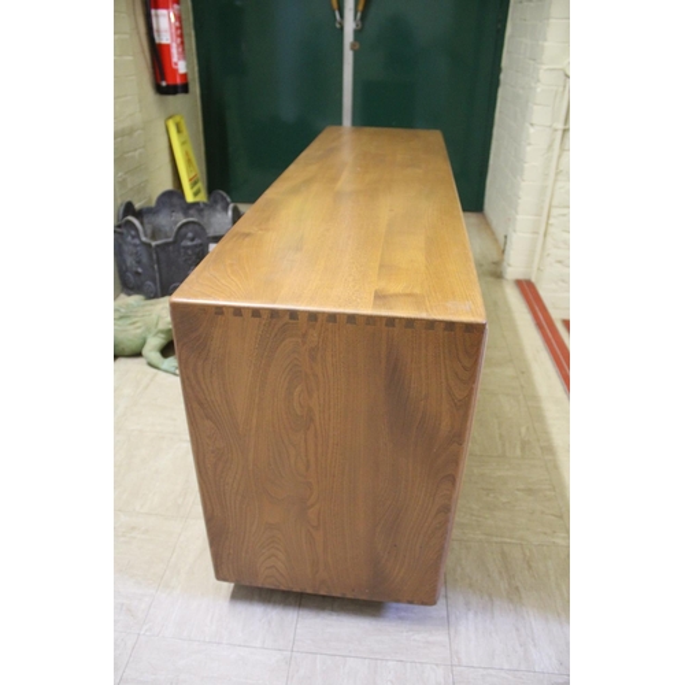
**Question:** How far apart, point to point, are pixel 467,354 and the light elm wood furniture located at 336,370, in metres? A rough figure will do.
**Answer:** 0.2 m

**Question:** what depth is the light elm wood furniture located at 336,370 at
Measure in metres. A rough figure will do.
**Answer:** 1.5 m

**Question:** How far into the scene is pixel 392,256, counting from the camera, in metres? A rough figure will do.
**Answer:** 1.7 m

